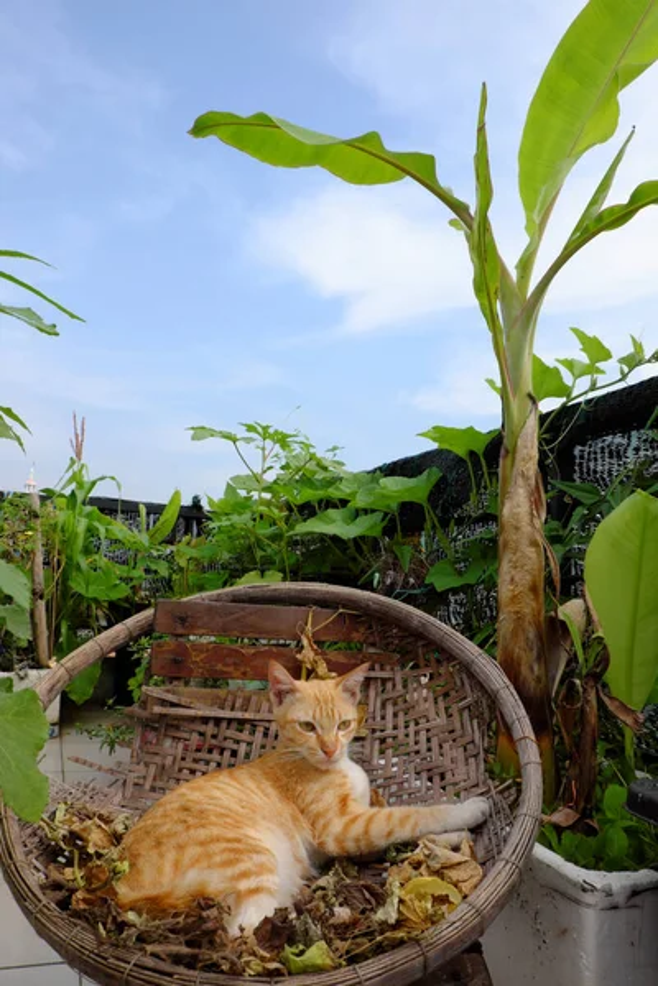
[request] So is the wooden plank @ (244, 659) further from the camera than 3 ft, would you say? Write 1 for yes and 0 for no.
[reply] 1
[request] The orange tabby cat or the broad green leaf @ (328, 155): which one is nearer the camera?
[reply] orange tabby cat
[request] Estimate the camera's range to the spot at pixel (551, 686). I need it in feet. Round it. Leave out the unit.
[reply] 6
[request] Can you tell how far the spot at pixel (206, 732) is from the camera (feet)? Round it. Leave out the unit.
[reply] 6
